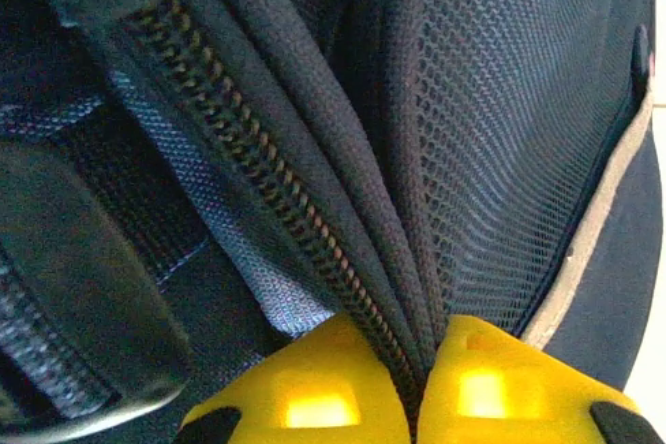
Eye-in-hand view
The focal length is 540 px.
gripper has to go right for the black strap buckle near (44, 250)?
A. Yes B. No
B
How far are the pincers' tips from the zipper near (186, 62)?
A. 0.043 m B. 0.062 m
B
